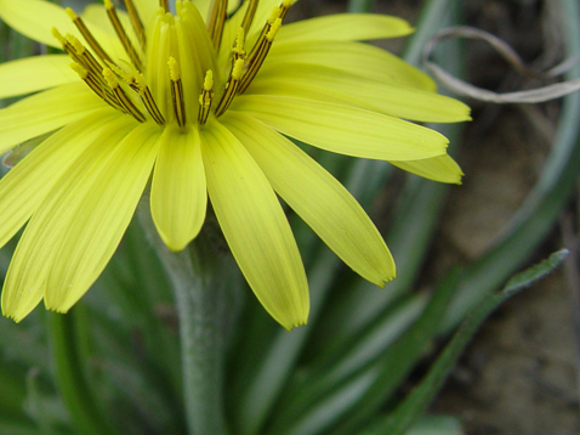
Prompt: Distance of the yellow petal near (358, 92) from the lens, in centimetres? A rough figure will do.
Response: 7 centimetres

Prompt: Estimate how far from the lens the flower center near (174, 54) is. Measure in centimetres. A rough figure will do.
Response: 7 centimetres

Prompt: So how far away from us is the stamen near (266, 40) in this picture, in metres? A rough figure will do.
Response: 0.07 metres

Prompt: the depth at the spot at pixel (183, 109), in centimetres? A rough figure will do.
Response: 7 centimetres

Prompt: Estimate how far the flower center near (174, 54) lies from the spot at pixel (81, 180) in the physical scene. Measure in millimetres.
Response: 12 millimetres

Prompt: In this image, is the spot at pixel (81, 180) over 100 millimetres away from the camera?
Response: No

